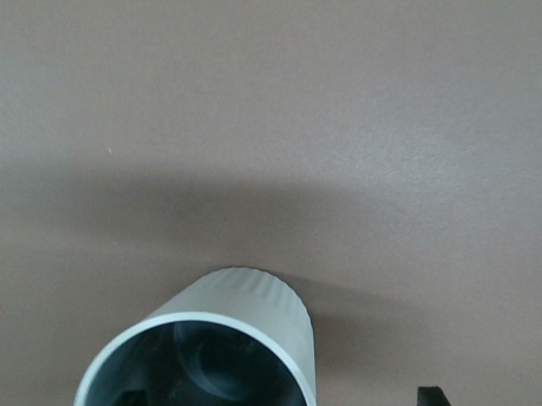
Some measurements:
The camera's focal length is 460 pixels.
How far would I have to move to get from point column 357, row 235 to the cup seen at column 210, row 388 in a straight line? I need it in cm. Return JSON.
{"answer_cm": 10.5}
Along the viewing direction, how far away is the cup seen at column 210, row 388? I need it in cm. Return JSON.
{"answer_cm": 22.4}
How far does point column 377, row 302 lie from the point of view of this shot? I need it in cm. Return JSON.
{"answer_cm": 22.5}
Please tell me the depth of point column 119, row 288 as seen from the camera. I need it in cm. Return JSON.
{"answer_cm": 23.9}
How much distance separates the camera from point column 213, row 183? I need it in cm. Return JSON.
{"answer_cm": 23.1}
How far is it from point column 377, row 302 over to point column 432, row 133? I need it in cm. Return JSON.
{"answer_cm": 8.8}
